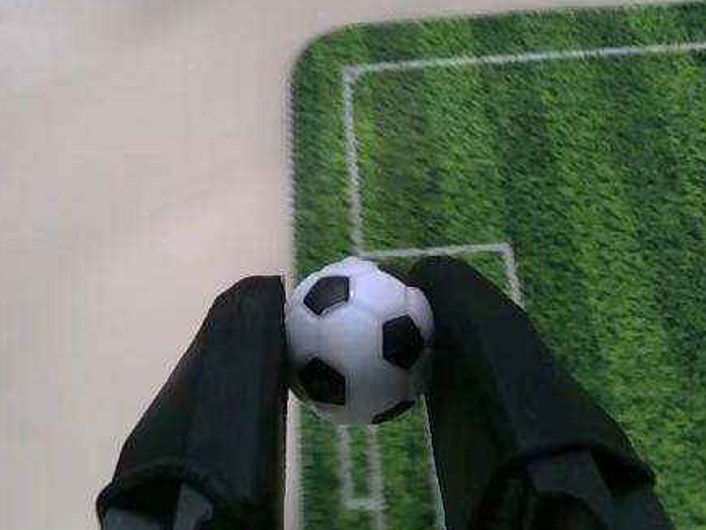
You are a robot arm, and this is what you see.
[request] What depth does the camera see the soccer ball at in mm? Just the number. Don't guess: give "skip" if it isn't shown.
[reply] 80
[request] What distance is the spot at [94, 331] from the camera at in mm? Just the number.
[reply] 130
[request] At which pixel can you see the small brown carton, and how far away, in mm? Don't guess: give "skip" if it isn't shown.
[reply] skip
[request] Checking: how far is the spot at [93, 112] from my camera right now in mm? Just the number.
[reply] 152
